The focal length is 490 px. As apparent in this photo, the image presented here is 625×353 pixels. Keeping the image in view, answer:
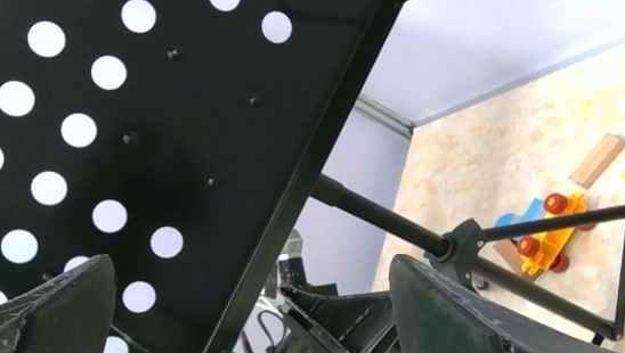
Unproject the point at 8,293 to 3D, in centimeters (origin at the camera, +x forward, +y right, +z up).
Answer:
(29.8, -19.7, -7.6)

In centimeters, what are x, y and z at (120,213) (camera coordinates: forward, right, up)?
(31.9, -12.9, -2.5)

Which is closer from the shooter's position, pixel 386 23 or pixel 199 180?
pixel 199 180

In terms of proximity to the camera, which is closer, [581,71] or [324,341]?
[324,341]

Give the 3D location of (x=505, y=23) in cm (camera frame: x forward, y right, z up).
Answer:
(82.8, 30.6, 24.5)

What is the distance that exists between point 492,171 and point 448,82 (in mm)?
227

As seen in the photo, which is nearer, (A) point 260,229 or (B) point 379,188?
(A) point 260,229

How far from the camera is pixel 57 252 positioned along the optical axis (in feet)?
1.006

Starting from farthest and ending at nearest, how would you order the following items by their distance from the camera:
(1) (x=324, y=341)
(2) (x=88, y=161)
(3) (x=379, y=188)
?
(3) (x=379, y=188) > (1) (x=324, y=341) > (2) (x=88, y=161)

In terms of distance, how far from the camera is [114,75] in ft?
1.031

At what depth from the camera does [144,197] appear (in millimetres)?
323

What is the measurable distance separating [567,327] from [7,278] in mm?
616

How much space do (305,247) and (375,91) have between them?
0.374m

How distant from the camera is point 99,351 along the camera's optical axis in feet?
0.418

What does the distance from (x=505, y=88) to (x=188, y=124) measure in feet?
2.465

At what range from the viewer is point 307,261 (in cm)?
101.0

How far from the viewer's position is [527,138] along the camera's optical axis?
32.50 inches

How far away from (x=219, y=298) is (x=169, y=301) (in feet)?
0.114

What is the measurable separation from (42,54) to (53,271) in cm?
14.1

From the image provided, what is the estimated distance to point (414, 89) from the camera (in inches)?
41.49

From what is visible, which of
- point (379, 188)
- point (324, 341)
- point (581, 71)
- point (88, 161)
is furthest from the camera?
point (379, 188)

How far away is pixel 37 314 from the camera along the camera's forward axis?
3.52 inches

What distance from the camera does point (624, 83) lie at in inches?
28.27
